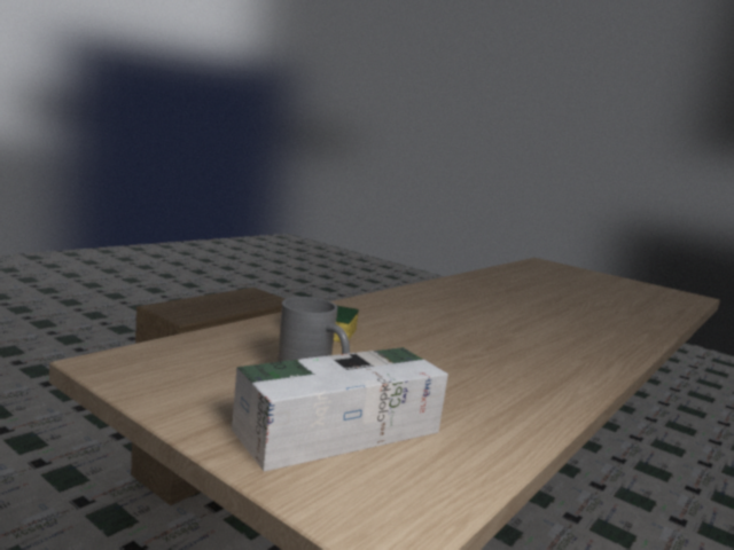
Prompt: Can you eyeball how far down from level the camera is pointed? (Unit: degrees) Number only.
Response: 13

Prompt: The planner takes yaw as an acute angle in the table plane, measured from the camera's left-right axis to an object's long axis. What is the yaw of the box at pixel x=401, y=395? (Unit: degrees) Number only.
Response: 33

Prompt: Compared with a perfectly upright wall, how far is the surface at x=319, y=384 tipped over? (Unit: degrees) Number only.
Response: 90

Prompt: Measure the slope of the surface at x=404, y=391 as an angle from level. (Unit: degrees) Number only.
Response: 90

